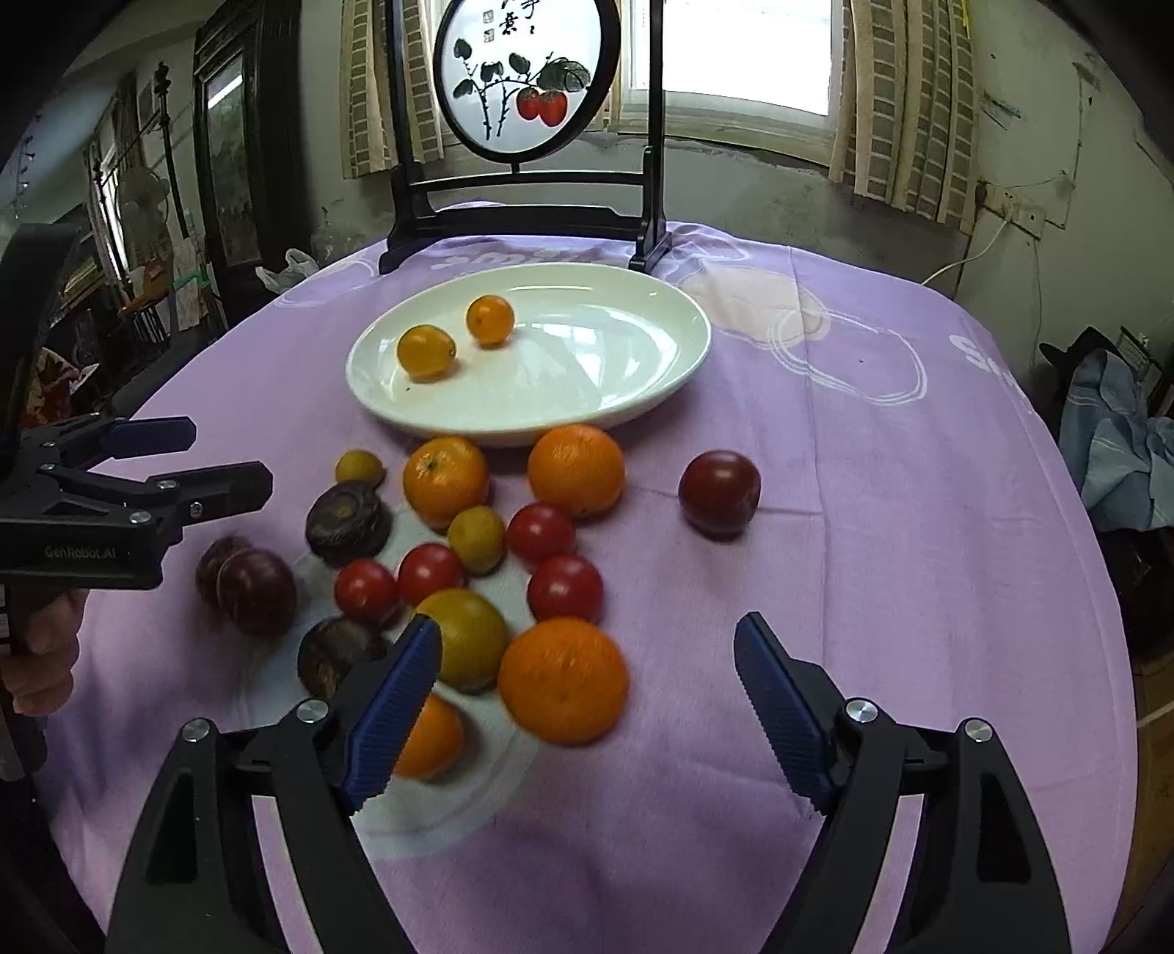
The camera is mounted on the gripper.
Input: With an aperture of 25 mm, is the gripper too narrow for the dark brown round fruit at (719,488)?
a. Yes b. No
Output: a
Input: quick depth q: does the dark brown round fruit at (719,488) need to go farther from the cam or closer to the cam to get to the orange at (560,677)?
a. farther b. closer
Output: b
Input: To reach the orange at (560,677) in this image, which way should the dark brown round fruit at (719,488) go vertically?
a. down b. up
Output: a
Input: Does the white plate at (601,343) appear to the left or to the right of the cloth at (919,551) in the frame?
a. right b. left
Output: b
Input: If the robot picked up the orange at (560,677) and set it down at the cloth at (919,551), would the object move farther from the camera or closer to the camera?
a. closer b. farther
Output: b
